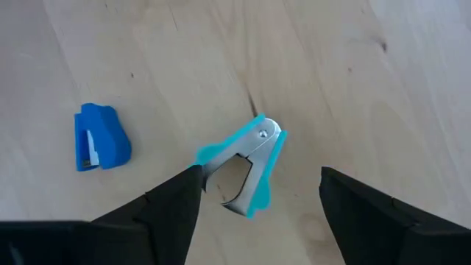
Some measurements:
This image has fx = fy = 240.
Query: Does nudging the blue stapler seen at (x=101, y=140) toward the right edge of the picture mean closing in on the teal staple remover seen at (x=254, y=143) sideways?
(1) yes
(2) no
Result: 1
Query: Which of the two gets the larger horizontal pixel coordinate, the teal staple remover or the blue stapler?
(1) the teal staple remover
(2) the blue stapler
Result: 1
